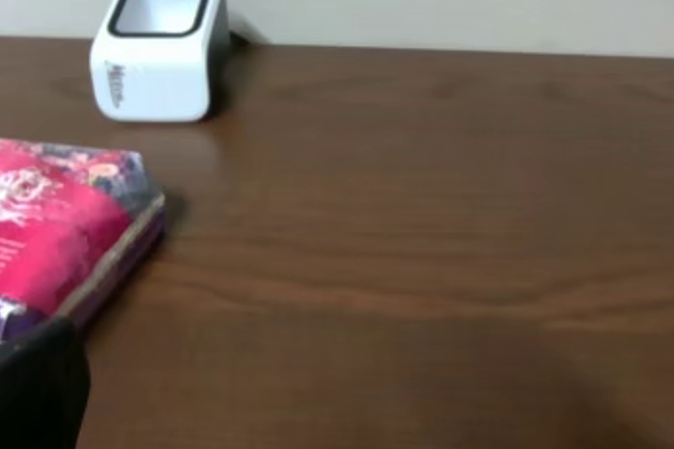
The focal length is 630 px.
- How much farther forward along the gripper's pointing direction is the white barcode scanner seen at (x=159, y=49) than the fingertips, in meters? Round it.
- roughly 0.37 metres
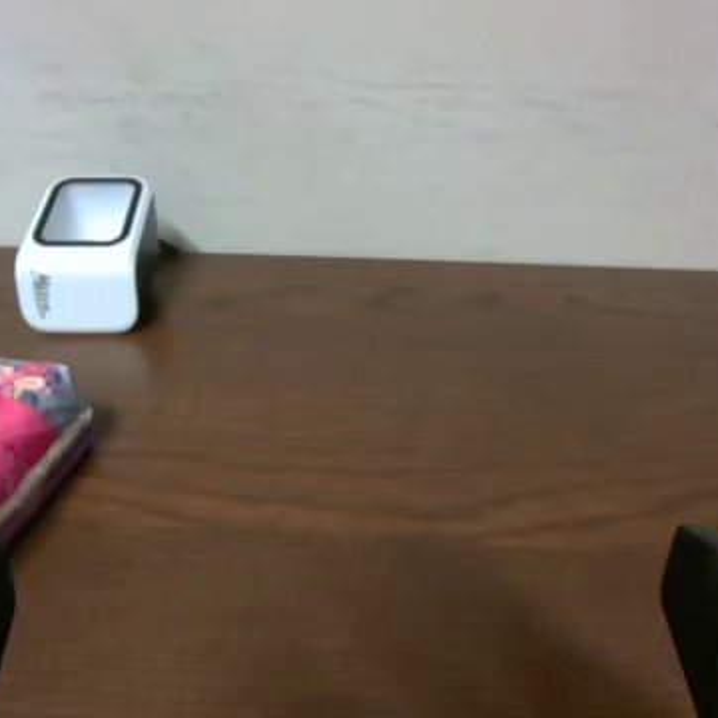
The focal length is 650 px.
- How much farther forward along the gripper's pointing direction is the white barcode scanner seen at (x=90, y=246) than the fingertips, in meters? Round it.
- roughly 0.38 metres
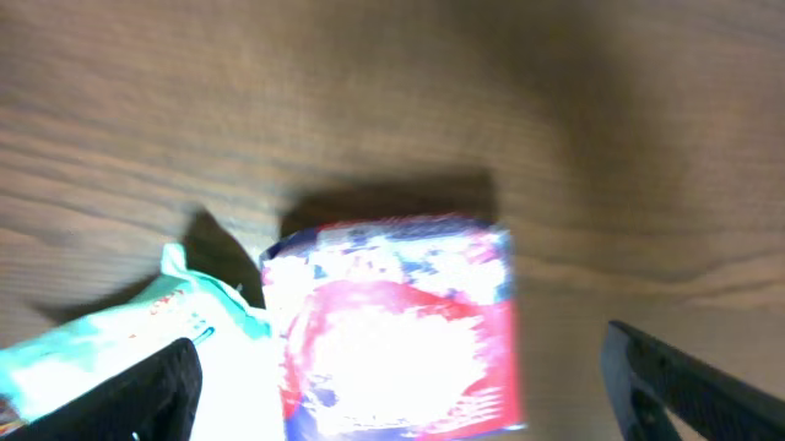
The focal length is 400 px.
- How much farther forward along the gripper's pointing direction is the red-and-blue packet seen at (x=388, y=289) than the fingertips, in meters? Round it.
- roughly 0.08 metres
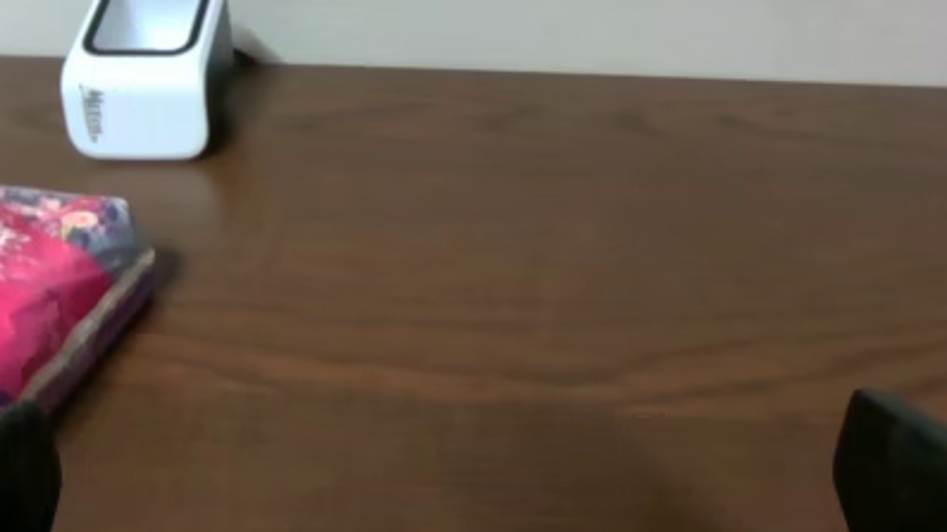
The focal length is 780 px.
- How much farther forward along the gripper's pointing direction is the white barcode scanner seen at (x=151, y=51) than the fingertips, in meters? Round it.
- roughly 0.38 metres
